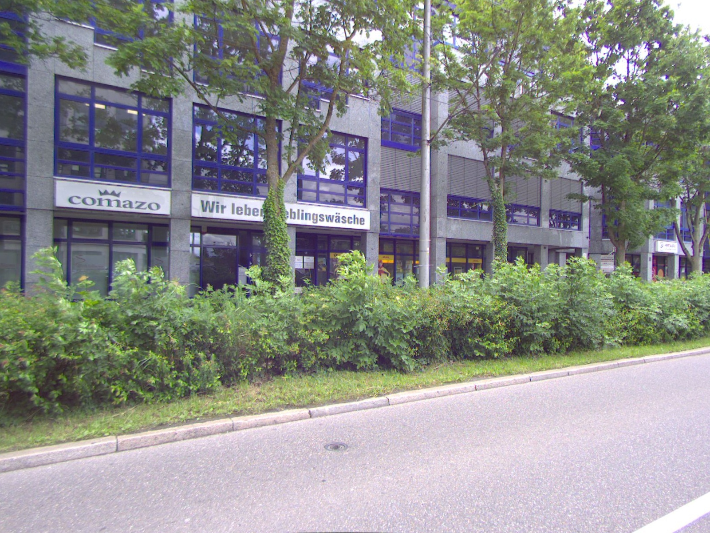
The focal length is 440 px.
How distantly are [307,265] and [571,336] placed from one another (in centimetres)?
1254

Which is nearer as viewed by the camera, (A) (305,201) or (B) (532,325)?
(B) (532,325)

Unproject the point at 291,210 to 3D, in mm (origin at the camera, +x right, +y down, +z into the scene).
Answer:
(-2320, -1963, 15917)

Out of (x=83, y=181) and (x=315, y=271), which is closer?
(x=83, y=181)

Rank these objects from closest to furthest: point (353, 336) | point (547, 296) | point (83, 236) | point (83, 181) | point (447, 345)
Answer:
1. point (353, 336)
2. point (447, 345)
3. point (547, 296)
4. point (83, 181)
5. point (83, 236)

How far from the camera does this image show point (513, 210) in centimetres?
2295

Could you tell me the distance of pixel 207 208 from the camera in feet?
46.7

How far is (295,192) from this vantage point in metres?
16.3

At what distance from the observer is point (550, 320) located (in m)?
8.30

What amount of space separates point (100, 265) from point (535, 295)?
14.1 metres

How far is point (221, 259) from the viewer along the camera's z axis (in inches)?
681

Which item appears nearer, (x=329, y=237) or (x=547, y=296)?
(x=547, y=296)

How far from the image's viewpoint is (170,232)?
1384cm

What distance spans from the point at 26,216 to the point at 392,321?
36.9 feet

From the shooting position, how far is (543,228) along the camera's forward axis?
23954 millimetres

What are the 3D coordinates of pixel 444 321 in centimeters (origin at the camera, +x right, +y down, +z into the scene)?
(142, 83, 691)

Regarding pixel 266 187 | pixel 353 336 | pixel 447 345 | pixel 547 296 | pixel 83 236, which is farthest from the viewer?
pixel 83 236

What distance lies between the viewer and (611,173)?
17939 millimetres

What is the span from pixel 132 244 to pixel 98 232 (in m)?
1.16

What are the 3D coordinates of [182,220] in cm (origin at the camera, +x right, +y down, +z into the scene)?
(-559, -143, 1404)

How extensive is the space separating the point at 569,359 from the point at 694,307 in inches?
232

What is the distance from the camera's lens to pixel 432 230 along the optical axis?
19848 mm

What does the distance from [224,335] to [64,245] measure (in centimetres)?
1265
